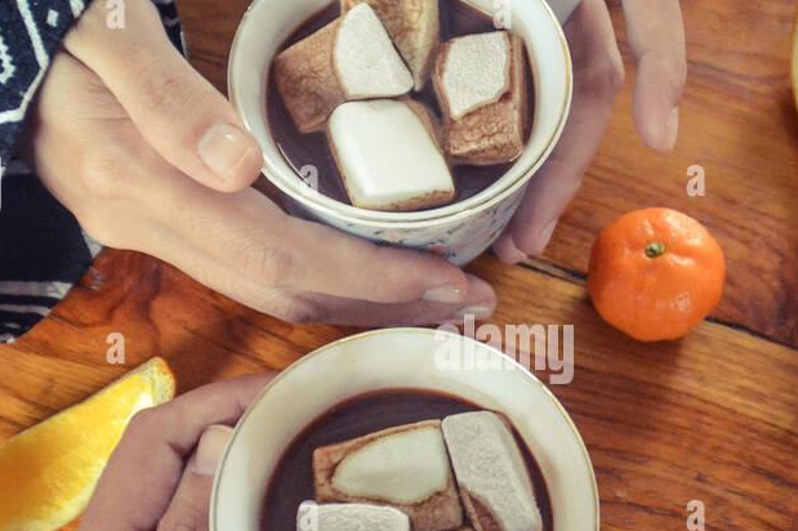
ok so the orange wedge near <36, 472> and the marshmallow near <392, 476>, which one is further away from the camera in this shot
It's the orange wedge.

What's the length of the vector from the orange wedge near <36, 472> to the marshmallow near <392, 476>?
About 110 mm apart.

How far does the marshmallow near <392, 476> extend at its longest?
close to 34 mm

